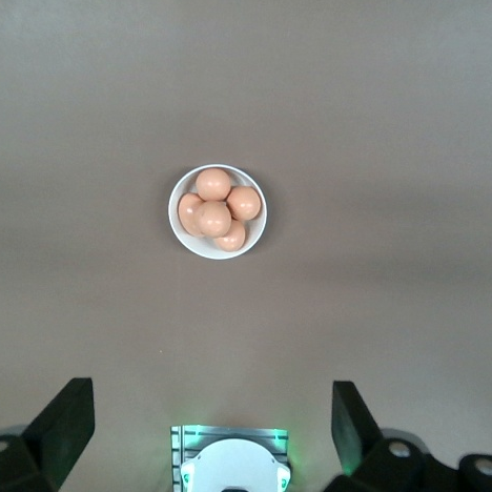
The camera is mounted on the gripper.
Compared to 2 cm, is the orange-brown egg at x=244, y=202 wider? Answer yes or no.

yes

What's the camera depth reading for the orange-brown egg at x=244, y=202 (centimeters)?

48.4 cm

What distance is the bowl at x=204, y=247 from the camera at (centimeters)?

52.2 cm

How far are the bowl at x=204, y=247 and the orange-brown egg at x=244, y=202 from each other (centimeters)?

8.3 cm

